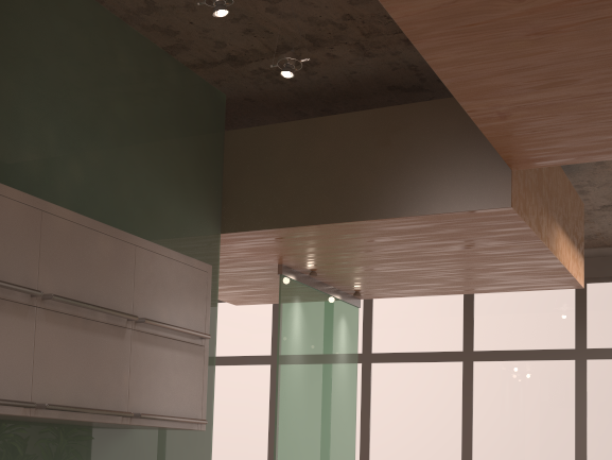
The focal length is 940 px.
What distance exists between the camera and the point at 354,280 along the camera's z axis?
6.31 meters

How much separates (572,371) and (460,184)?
4.44 metres

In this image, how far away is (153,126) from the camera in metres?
4.60

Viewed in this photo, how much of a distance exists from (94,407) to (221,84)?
90.8 inches

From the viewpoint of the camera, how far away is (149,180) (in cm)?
452

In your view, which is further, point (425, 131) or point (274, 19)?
point (425, 131)

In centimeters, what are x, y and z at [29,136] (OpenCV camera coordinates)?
(-110, -37, 377)

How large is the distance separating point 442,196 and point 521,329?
4446 mm

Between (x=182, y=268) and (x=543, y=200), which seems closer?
(x=182, y=268)

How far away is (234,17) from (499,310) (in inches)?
205

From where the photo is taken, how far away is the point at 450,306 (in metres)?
9.07

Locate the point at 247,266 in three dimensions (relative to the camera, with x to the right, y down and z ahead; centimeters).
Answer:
(-37, 23, 593)

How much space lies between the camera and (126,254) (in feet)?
12.0

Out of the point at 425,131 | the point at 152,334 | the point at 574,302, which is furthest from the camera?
the point at 574,302

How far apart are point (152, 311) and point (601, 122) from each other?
6.40 ft

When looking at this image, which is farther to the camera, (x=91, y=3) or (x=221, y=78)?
(x=221, y=78)

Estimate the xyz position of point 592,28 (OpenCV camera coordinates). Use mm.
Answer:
(892, -619, 3102)

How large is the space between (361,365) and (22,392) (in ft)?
21.3

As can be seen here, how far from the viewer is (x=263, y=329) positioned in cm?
986

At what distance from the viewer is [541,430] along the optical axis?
8.43 m

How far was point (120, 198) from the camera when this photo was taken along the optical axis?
4294 millimetres

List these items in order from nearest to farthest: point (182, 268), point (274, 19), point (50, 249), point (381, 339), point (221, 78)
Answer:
point (50, 249), point (182, 268), point (274, 19), point (221, 78), point (381, 339)

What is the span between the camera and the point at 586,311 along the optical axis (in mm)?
8522
